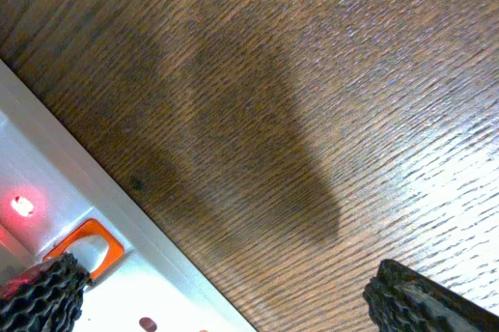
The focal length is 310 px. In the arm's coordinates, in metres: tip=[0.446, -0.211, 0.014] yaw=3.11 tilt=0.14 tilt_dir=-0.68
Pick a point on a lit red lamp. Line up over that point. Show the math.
Lit red lamp: at (21, 206)
Spot straight below the gripper: (234, 233)
Gap right in the image ≈ -0.061 m
Gap up in the image ≈ 0.020 m
Image right, in the arm's axes = (cos(yaw), sin(yaw)) = (cos(3.11), sin(3.11)) = (-1.000, 0.032)
Image up, in the arm's axes = (-sin(yaw), cos(yaw)) = (-0.032, -1.000)
Move = gap right × image right + gap up × image up = -0.061 × (-1.000, 0.032) + 0.020 × (-0.032, -1.000) = (0.060, -0.022) m
Goal = tip + move = (0.446, -0.211) + (0.060, -0.022) = (0.506, -0.233) m
Length of the move = √(0.060² + (-0.022)²) = 0.064 m
Lined up to begin with (within 0.02 m)? 0.064 ≥ 0.02, so no
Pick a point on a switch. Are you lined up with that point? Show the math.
Switch: at (82, 250)
Spot straight below the gripper: (234, 233)
Gap right in the image ≈ -0.044 m
Gap up in the image ≈ 0.005 m (measured parallel to the ground, though from here the point appears below the landing spot)
Image right, in the arm's axes = (cos(yaw), sin(yaw)) = (cos(3.11), sin(3.11)) = (-1.000, 0.032)
Image up, in the arm's axes = (-sin(yaw), cos(yaw)) = (-0.032, -1.000)
Move = gap right × image right + gap up × image up = -0.044 × (-1.000, 0.032) + 0.005 × (-0.032, -1.000) = (0.044, -0.006) m
Goal = tip + move = (0.446, -0.211) + (0.044, -0.006) = (0.490, -0.217) m
Length of the move = √(0.044² + (-0.006)²) = 0.044 m
Lined up (within 0.02 m)? 0.044 ≥ 0.02, so no
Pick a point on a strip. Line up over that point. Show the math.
Strip: at (9, 168)
Spot straight below the gripper: (234, 233)
Gap right in the image ≈ -0.064 m
Gap up in the image ≈ 0.031 m
Image right, in the arm's axes = (cos(yaw), sin(yaw)) = (cos(3.11), sin(3.11)) = (-1.000, 0.032)
Image up, in the arm's axes = (-sin(yaw), cos(yaw)) = (-0.032, -1.000)
Move = gap right × image right + gap up × image up = -0.064 × (-1.000, 0.032) + 0.031 × (-0.032, -1.000) = (0.063, -0.033) m
Goal = tip + move = (0.446, -0.211) + (0.063, -0.033) = (0.509, -0.244) m
Length of the move = √(0.063² + (-0.033)²) = 0.071 m
Lined up to begin with (within 0.02 m)? 0.071 ≥ 0.02, so no
